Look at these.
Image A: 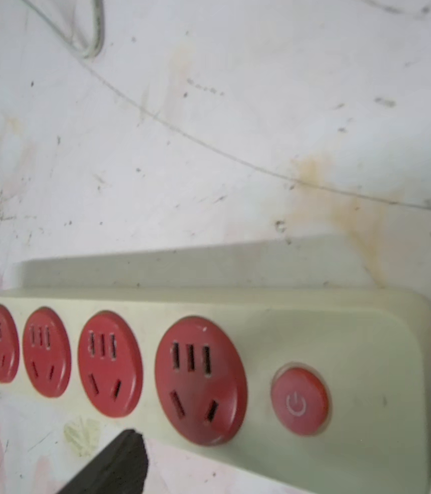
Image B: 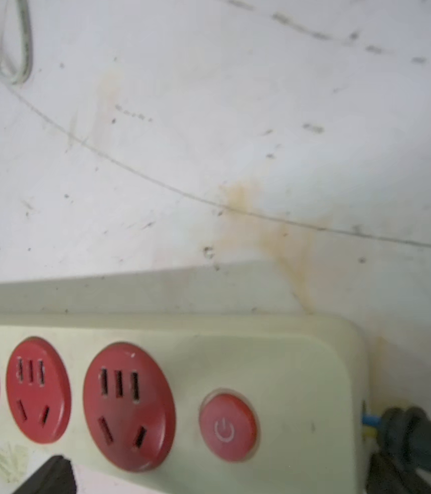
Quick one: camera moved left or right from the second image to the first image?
Left.
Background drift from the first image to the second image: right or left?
Left.
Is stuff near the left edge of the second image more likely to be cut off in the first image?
No.
